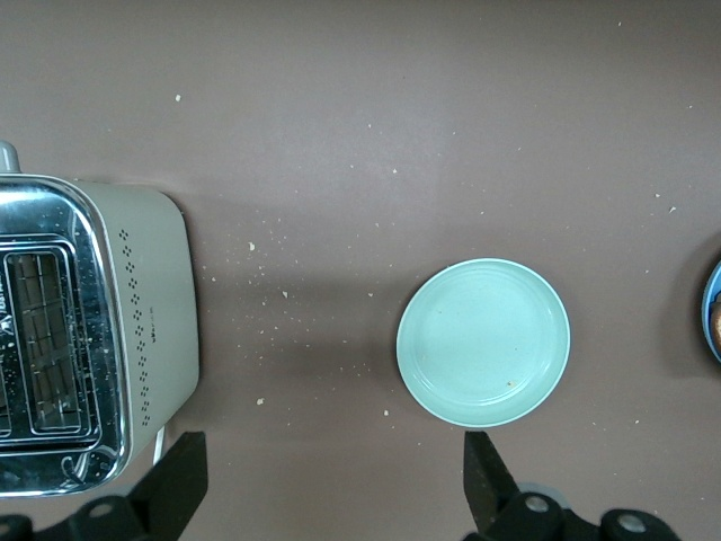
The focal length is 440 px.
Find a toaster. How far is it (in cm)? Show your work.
Location: (98, 320)
Opposite edges: (99, 183), (99, 485)
Span in the image = 485 − 183 = 302 px
True span ≈ 23.9 cm
Distance = focal length × true span / span in the image = 440 × 23.9 / 302 = 34.8 cm
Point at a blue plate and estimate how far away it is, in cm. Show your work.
Location: (484, 343)
Opposite edges: (397, 343), (569, 343)
Span in the image = 569 − 397 = 172 px
True span ≈ 19.9 cm
Distance = focal length × true span / span in the image = 440 × 19.9 / 172 = 50.9 cm
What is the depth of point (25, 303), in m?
0.32
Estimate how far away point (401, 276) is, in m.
0.50
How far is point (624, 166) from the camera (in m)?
0.49
